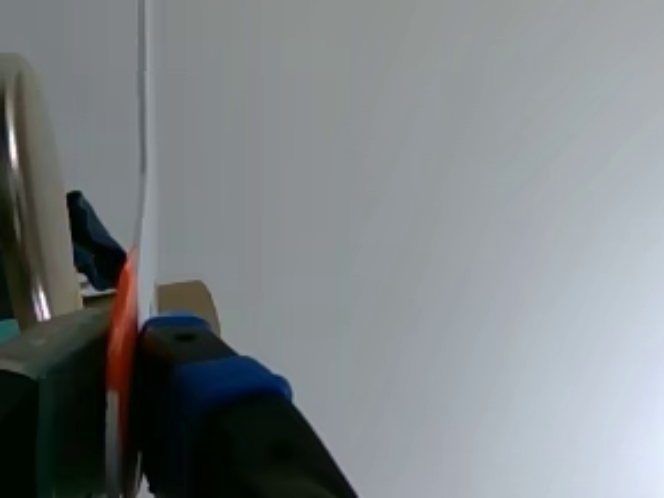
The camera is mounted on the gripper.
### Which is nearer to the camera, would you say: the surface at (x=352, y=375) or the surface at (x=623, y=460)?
the surface at (x=352, y=375)

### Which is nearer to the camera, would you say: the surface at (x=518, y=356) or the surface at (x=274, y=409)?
the surface at (x=274, y=409)

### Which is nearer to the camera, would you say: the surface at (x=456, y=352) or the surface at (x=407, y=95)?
the surface at (x=407, y=95)

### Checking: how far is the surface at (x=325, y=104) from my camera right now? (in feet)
3.4 ft

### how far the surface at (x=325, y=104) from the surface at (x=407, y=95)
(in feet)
0.3 ft

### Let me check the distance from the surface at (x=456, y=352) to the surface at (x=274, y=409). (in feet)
4.1 ft

